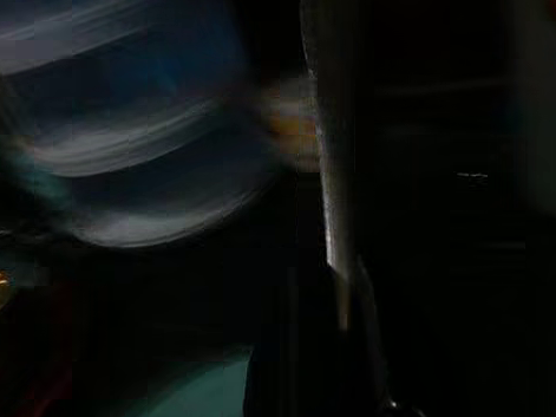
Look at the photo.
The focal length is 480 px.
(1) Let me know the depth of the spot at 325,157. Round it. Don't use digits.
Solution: ten centimetres
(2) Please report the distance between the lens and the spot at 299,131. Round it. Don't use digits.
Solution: forty-five centimetres
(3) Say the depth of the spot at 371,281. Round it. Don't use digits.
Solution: nine centimetres
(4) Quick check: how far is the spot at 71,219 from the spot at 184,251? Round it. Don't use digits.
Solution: thirteen centimetres
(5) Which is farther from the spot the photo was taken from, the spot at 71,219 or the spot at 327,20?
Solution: the spot at 71,219
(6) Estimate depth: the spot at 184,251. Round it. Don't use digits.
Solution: forty centimetres
